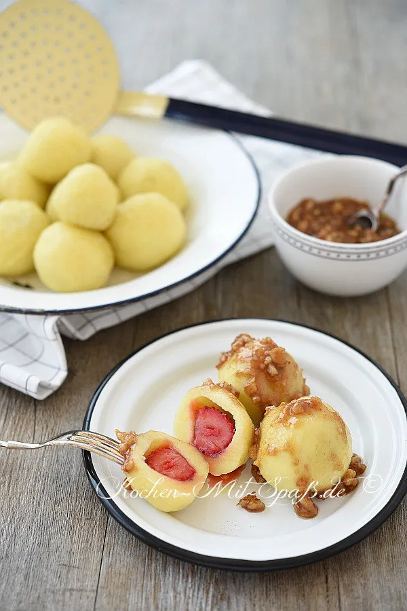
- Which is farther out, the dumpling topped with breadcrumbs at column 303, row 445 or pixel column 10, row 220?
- pixel column 10, row 220
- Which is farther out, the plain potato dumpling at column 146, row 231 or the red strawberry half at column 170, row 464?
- the plain potato dumpling
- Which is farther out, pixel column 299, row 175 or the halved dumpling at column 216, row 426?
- pixel column 299, row 175
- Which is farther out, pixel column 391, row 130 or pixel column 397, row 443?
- pixel column 391, row 130
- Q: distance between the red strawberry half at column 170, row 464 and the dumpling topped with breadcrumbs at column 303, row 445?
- 75 millimeters
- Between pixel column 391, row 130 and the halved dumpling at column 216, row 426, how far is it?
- 475 millimeters
